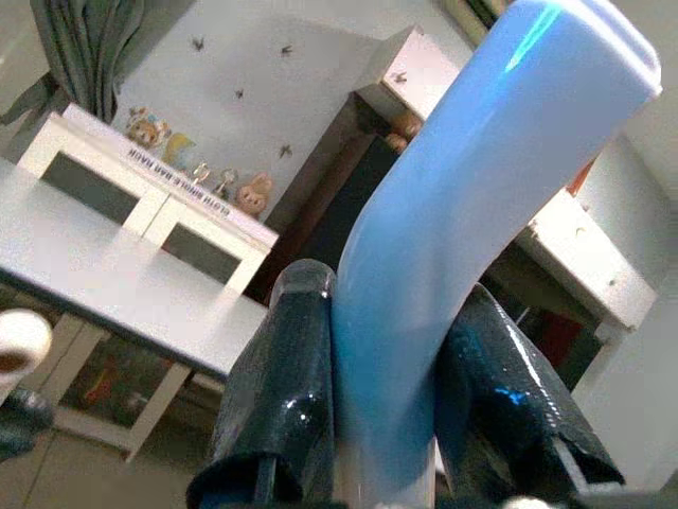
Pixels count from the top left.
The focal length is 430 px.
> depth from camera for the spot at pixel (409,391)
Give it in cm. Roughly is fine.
Around 7 centimetres.
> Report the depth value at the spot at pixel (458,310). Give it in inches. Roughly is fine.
Around 3 inches.
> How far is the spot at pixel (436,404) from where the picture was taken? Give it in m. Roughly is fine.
Around 0.07 metres.
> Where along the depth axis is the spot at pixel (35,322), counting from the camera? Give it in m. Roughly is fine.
Around 0.21 metres.
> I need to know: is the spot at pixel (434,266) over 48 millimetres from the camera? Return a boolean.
True
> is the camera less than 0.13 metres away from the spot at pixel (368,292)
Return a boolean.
True
